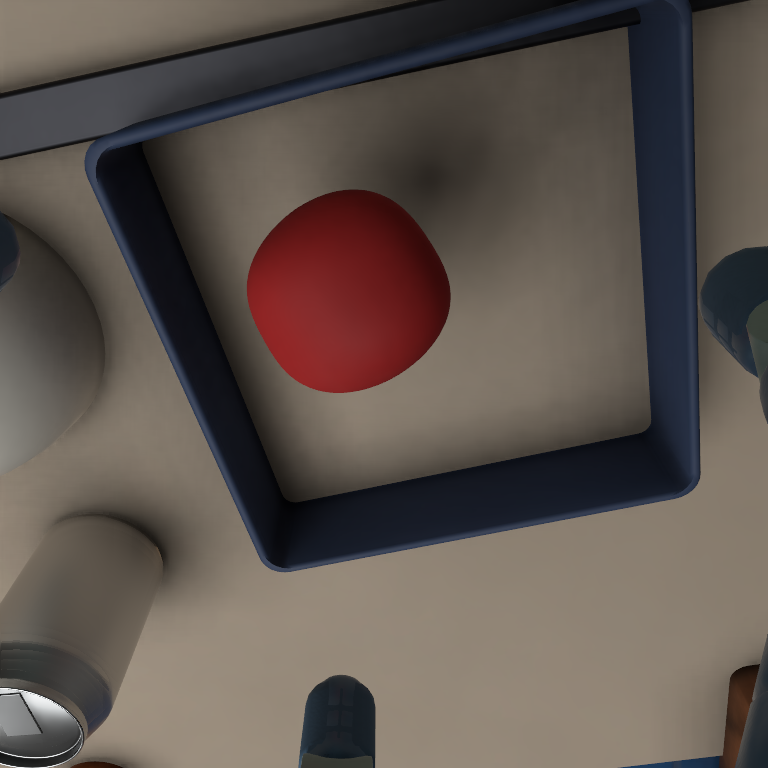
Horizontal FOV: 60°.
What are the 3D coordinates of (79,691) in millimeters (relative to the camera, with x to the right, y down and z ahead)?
(-116, 117, 251)

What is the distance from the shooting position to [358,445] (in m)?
0.298

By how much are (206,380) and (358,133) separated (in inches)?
4.18

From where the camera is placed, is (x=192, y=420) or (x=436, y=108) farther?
(x=192, y=420)

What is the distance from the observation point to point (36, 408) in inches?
9.39

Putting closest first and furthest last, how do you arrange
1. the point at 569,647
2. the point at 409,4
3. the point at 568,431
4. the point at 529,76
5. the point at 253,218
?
the point at 409,4, the point at 529,76, the point at 253,218, the point at 568,431, the point at 569,647

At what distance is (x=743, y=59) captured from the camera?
22.3cm

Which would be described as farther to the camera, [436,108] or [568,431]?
[568,431]

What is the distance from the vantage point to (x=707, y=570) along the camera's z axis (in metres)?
0.337

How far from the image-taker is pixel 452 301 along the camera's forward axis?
265 millimetres

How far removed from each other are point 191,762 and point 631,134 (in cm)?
42.5

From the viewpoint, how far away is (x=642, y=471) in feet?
0.901

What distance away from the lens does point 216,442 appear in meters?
0.247

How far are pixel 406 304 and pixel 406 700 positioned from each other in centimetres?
29.5

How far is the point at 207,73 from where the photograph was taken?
21.3 cm

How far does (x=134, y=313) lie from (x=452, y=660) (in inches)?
9.88

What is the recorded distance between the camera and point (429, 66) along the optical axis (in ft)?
0.699

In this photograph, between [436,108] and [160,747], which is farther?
[160,747]

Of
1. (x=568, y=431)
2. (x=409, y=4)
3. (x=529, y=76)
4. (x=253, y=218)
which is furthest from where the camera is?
(x=568, y=431)

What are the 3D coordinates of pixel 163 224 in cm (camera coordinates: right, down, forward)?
(-8.1, -5.8, 24.1)

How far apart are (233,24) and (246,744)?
388mm

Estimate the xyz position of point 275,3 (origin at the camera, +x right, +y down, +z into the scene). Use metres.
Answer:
(-0.035, -0.123, 0.214)

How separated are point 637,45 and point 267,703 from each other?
1.226 ft
